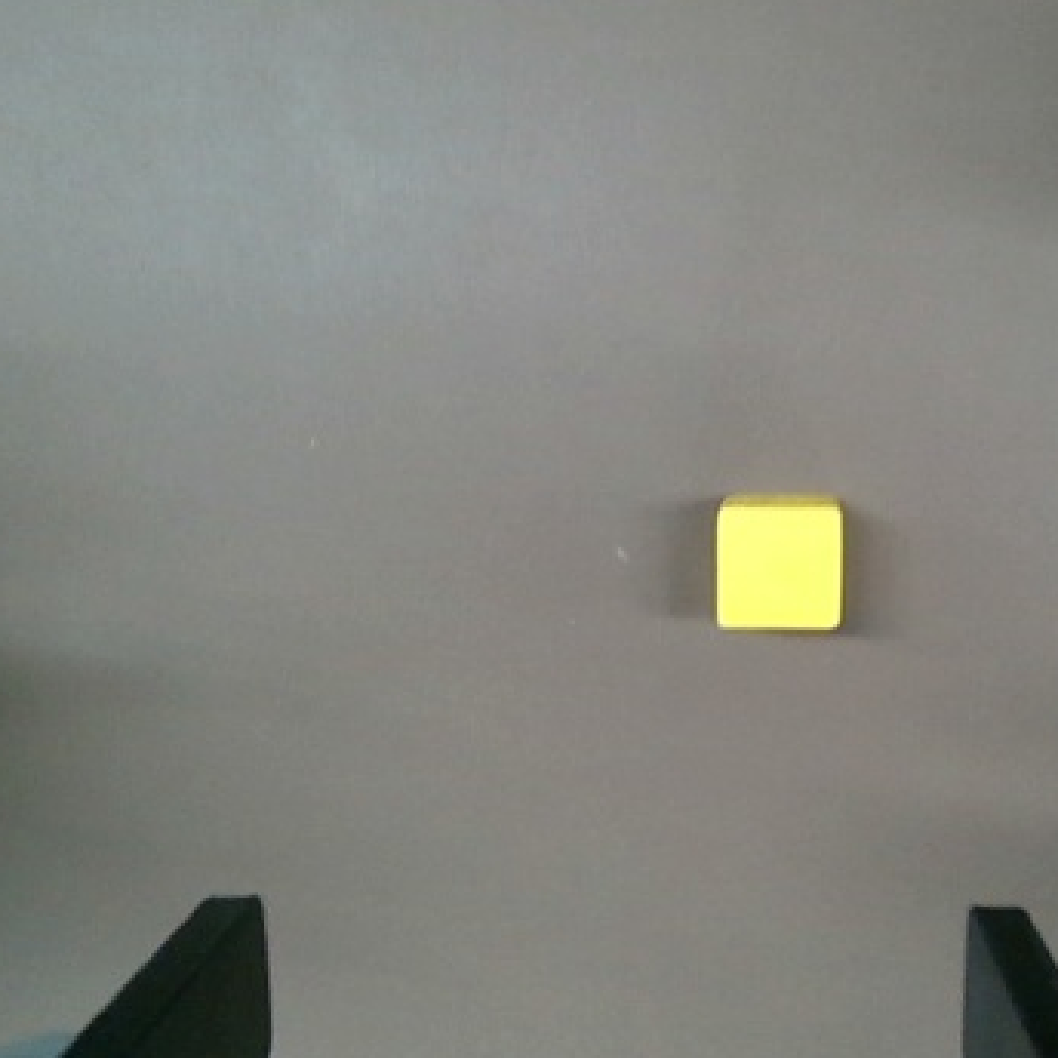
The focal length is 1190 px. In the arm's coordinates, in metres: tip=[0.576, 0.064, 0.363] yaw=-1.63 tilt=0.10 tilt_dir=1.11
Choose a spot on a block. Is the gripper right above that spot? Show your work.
Block: pixel (776, 567)
Spot straight below the gripper: (743, 588)
Offset right in the picture ~ 0.014 m
Offset up in the picture ~ 0.009 m
Picture right, in the arm's axes = (cos(yaw), sin(yaw)) = (cos(-1.63), sin(-1.63)) = (-0.059, -0.998)
Picture up, in the arm's axes = (-sin(yaw), cos(yaw)) = (0.998, -0.059)
Move = offset right * picture right + offset up * picture up = 0.014 * (-0.059, -0.998) + 0.009 * (0.998, -0.059) = (0.008, -0.015) m
New position = tip + move = (0.576, 0.064) + (0.008, -0.015) = (0.584, 0.049) m
Length of the move = sqrt(0.008**2 + (-0.015)**2) = 0.017 m
Lined up (within 0.02 m)? 0.017 < 0.02, so yes
